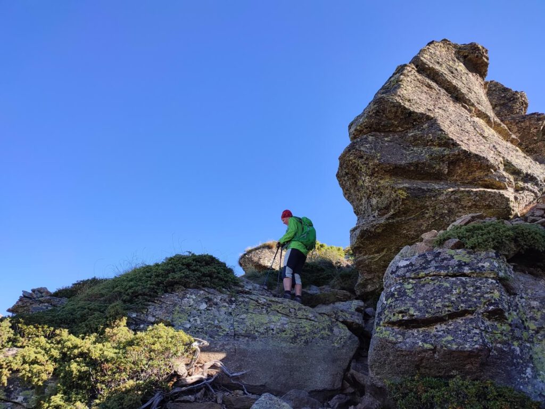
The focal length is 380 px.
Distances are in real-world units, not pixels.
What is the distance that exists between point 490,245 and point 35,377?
28.0ft

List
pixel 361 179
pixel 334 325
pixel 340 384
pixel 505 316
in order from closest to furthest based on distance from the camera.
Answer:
pixel 505 316 → pixel 340 384 → pixel 334 325 → pixel 361 179

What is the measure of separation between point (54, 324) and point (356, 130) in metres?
9.83

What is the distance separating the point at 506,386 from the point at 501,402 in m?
0.65

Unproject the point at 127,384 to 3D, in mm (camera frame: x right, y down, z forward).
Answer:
(-2444, 3027, 6395)

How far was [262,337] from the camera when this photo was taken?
8.89m

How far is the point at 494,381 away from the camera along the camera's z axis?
5793mm

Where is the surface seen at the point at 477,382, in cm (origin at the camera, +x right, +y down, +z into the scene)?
(299, 260, 554)

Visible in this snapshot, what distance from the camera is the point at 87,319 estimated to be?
8391mm

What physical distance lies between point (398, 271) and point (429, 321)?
1360 millimetres

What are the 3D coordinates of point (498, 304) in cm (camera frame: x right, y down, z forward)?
(382, 170, 641)

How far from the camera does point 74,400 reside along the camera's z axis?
239 inches

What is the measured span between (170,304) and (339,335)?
429 cm

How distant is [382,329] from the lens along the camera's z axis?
6934 millimetres

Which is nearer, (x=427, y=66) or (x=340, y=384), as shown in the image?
(x=340, y=384)

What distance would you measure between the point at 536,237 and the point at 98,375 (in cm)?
861

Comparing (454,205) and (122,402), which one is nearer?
(122,402)

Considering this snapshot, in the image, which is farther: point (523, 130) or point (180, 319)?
point (523, 130)

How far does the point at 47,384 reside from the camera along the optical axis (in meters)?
6.42

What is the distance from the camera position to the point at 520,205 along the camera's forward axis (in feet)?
35.5

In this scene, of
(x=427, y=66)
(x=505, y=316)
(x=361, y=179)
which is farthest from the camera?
(x=427, y=66)

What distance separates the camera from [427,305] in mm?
6844

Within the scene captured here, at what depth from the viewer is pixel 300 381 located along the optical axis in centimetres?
811
